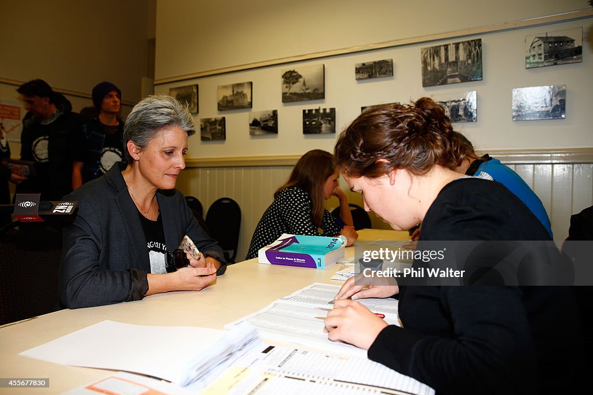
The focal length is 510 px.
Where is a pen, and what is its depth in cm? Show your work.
Position in the image: (328, 310)
Edges: (315, 309), (384, 315)
Apparent size = √((384 - 315)² + (315 - 309)²) = 69 px
Actual size ≈ 15.3 cm
Distance from the camera = focal length · actual size / apparent size = 510 · 15.3 / 69 = 113.1 cm
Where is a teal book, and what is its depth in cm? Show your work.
Position in the image: (303, 251)
Edges: (257, 253), (345, 248)
Apparent size = √((345 - 257)² + (253 - 248)²) = 88 px
Actual size ≈ 30.2 cm
Distance from the camera = focal length · actual size / apparent size = 510 · 30.2 / 88 = 175.0 cm
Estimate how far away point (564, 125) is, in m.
2.56
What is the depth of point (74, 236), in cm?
128.4
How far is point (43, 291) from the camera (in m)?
1.30
